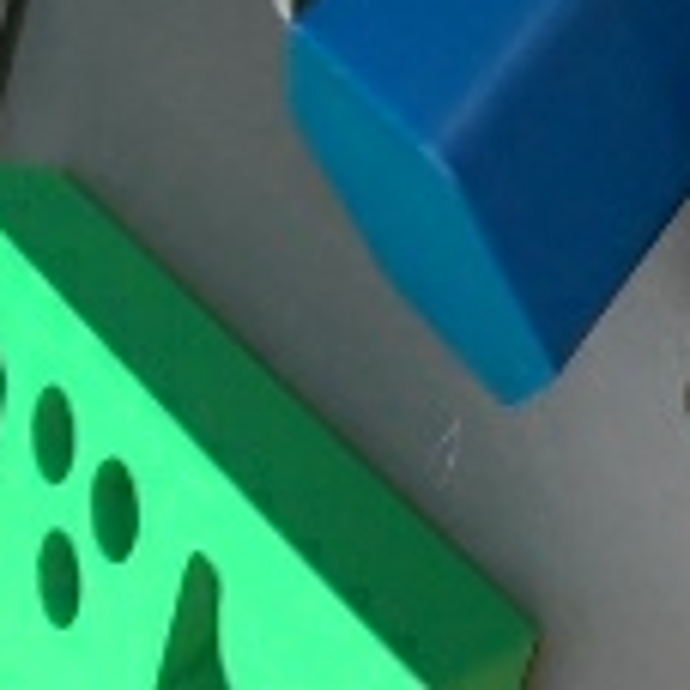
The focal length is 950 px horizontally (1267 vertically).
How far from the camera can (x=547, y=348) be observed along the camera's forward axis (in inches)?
4.35

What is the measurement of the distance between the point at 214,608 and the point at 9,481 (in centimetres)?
7.9

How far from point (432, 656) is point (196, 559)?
0.071 meters

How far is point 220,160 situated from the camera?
31.3cm

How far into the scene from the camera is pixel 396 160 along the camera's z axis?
0.110 m

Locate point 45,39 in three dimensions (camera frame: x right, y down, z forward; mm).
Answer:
(-113, -87, 373)

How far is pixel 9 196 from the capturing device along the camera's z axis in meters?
0.329

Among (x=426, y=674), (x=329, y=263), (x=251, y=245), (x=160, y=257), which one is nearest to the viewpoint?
(x=426, y=674)

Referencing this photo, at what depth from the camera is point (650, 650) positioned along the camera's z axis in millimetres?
219

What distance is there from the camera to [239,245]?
1.011ft

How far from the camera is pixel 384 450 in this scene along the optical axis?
271 millimetres

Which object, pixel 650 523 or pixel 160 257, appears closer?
pixel 650 523

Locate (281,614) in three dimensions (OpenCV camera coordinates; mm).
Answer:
(-15, 48, 228)

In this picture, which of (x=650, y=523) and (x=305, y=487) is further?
(x=305, y=487)

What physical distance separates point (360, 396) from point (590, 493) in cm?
7.5

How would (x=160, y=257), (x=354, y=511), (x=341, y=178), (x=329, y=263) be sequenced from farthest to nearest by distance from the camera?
1. (x=160, y=257)
2. (x=329, y=263)
3. (x=354, y=511)
4. (x=341, y=178)

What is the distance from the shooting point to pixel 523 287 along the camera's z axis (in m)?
0.107

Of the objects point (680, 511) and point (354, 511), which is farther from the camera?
point (354, 511)

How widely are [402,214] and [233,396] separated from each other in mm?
162

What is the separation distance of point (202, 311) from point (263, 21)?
0.237ft

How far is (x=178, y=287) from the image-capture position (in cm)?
32.2

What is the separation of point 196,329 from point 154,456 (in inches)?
1.99

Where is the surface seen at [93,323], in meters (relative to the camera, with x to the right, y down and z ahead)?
(-0.071, -0.005, 0.279)
